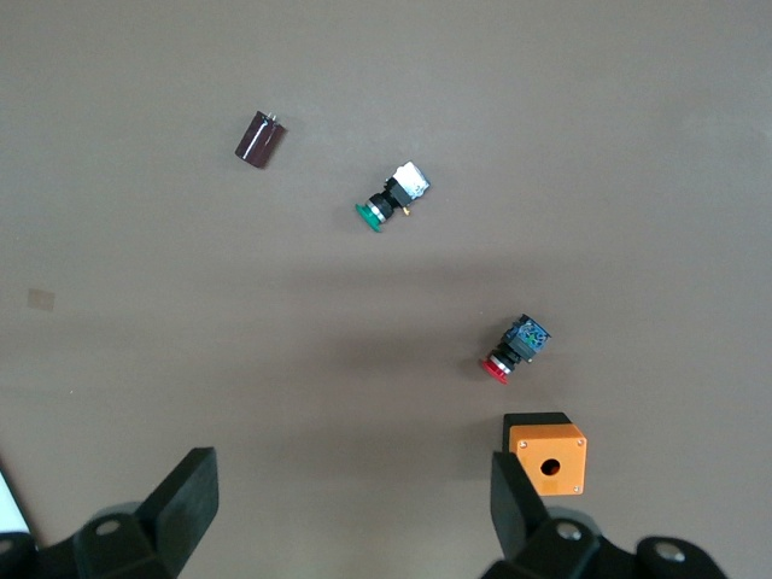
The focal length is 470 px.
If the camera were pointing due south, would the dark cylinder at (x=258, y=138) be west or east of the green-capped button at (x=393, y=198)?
east
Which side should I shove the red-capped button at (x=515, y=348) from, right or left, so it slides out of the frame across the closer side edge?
left
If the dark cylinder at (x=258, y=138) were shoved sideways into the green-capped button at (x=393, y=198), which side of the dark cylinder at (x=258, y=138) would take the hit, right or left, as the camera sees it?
right
